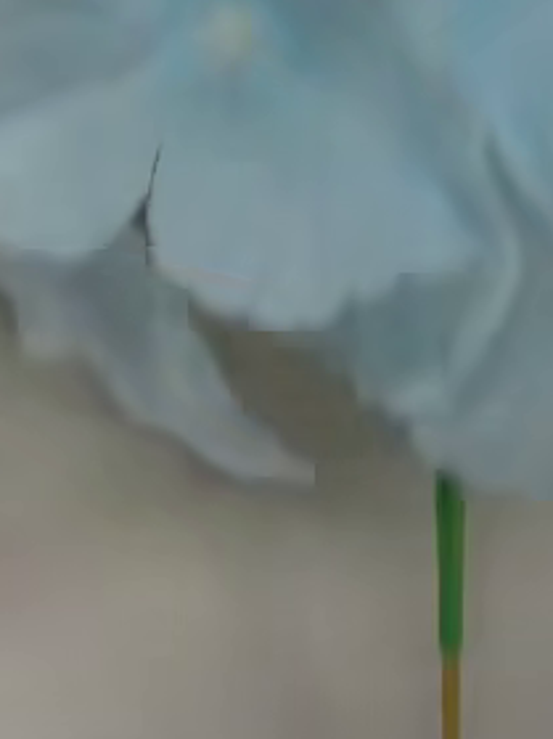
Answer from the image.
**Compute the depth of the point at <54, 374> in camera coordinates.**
17.1cm

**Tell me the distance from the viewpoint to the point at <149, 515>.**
17.4cm

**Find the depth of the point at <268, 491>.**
17.8cm

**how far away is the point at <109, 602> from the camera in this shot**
17.3cm

